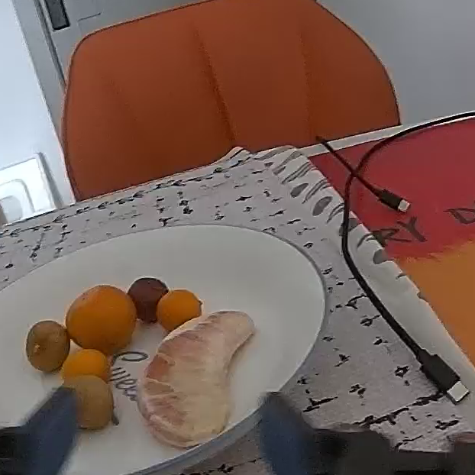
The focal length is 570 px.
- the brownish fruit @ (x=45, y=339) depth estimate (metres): 0.31
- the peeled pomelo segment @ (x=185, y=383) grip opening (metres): 0.04
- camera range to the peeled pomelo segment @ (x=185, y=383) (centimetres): 25
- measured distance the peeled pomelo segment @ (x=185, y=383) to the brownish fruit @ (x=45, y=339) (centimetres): 9
